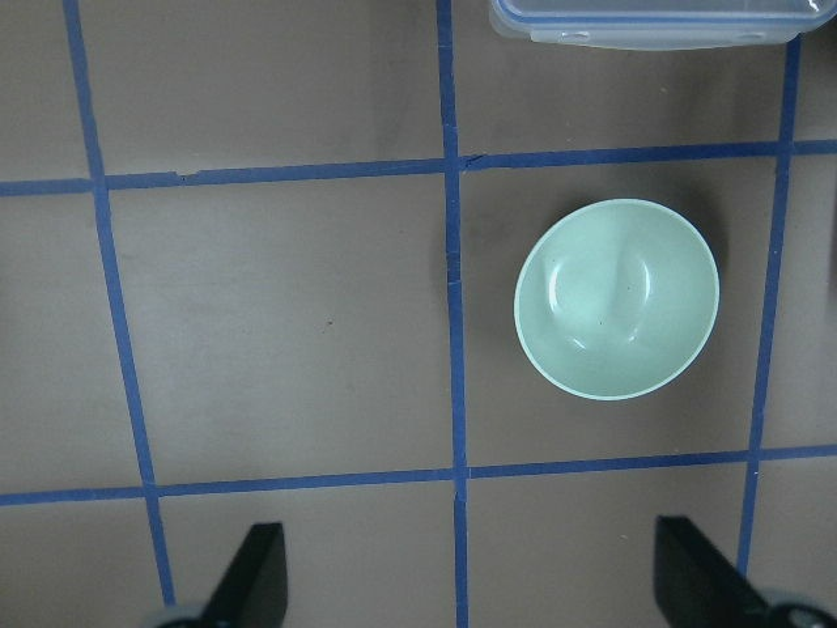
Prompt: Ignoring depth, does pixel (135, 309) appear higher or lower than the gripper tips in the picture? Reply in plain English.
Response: Pixel (135, 309) is higher in the picture.

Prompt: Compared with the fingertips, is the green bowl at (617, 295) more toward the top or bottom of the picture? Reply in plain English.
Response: The green bowl at (617, 295) is closer to the top edge than the fingertips.

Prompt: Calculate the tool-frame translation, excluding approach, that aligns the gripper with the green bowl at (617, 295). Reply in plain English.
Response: The end effector points straight at the green bowl after shifting 132 mm right and 40 mm up.

